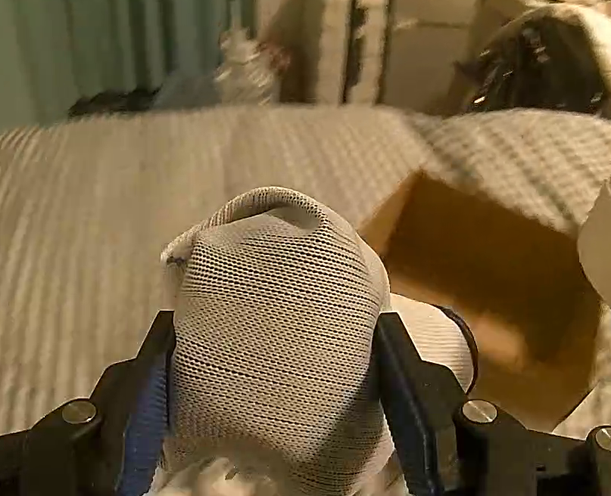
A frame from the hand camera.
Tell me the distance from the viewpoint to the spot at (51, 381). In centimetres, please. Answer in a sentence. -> The spot at (51, 381) sits about 36.2 cm away.
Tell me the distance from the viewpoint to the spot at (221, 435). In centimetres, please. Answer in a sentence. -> The spot at (221, 435) sits about 9.8 cm away.
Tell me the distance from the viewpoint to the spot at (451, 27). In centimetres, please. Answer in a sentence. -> The spot at (451, 27) sits about 178.8 cm away.
